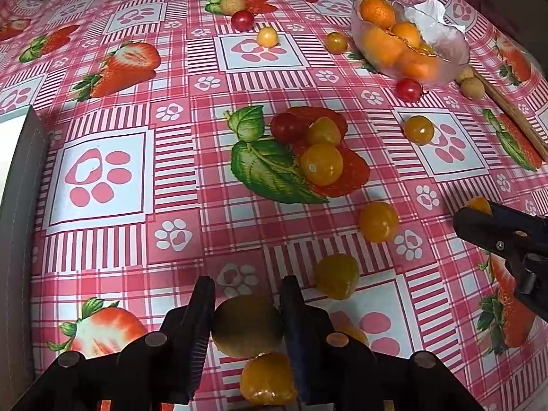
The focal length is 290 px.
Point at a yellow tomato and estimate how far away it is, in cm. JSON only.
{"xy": [336, 276], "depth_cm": 12.3}
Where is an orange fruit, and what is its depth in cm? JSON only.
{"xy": [419, 66], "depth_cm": 18.7}
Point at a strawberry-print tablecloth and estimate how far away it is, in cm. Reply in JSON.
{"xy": [178, 188], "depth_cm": 16.2}
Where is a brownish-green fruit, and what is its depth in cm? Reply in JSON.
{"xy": [247, 326], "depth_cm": 10.1}
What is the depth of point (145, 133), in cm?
18.3
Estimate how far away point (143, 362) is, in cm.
6.7
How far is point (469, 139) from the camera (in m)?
0.193
